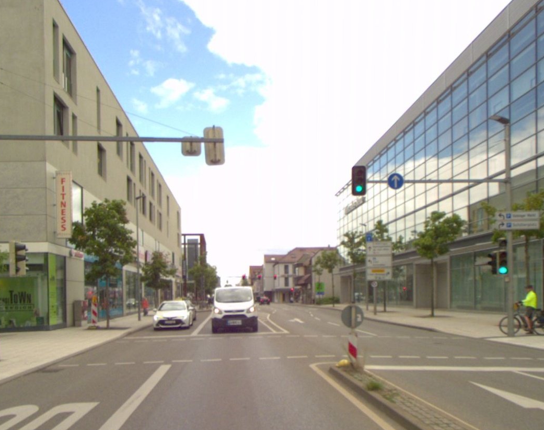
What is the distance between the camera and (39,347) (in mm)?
14972

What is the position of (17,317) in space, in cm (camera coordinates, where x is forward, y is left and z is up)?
(2127, 1225, -480)

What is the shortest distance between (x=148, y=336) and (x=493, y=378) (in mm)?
14555

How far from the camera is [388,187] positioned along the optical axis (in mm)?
17387

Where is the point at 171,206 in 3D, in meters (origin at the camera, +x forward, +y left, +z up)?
(66.65, 14.38, 1.01)

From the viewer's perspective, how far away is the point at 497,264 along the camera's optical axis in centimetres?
1753

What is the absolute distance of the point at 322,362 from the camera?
1094 cm

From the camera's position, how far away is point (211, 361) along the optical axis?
1158 centimetres

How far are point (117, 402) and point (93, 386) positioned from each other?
1.85 m

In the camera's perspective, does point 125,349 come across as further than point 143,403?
Yes

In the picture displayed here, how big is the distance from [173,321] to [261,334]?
519cm

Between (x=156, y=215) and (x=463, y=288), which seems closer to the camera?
(x=463, y=288)

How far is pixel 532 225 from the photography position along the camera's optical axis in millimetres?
17851

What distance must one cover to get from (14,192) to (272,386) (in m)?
18.1

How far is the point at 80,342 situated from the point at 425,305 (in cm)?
3397

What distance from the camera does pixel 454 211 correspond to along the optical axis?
120 feet

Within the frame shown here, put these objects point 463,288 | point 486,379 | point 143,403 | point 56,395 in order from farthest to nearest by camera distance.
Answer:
point 463,288
point 486,379
point 56,395
point 143,403

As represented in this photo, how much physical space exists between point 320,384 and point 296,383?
0.44m

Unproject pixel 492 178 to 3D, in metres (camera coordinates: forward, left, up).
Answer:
(31.95, -13.47, 1.98)

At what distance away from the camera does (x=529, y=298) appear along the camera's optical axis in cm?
1805

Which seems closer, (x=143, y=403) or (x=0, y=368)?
(x=143, y=403)

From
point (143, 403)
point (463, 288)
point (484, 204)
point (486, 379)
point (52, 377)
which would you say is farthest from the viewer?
point (463, 288)

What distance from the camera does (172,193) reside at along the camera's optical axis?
6786 centimetres
